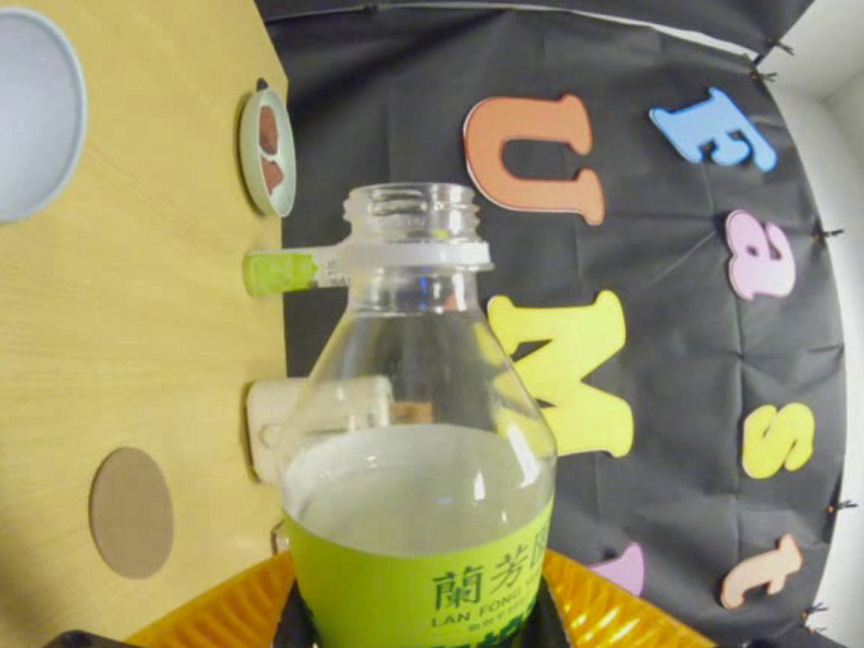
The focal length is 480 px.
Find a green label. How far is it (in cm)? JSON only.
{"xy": [417, 614], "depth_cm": 8.6}
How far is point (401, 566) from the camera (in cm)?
8.4
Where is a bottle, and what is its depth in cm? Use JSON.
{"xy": [417, 483], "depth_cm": 8.6}
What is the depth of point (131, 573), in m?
0.27
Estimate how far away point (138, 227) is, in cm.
34.8
